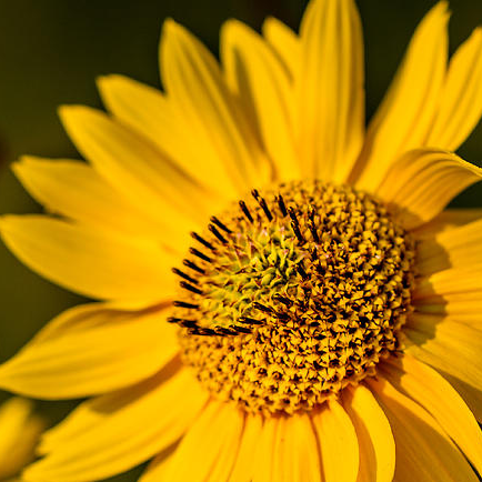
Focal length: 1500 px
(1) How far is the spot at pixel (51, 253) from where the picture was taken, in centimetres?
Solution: 15.6
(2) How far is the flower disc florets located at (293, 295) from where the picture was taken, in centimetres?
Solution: 14.4
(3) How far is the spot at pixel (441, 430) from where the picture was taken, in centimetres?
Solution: 13.8
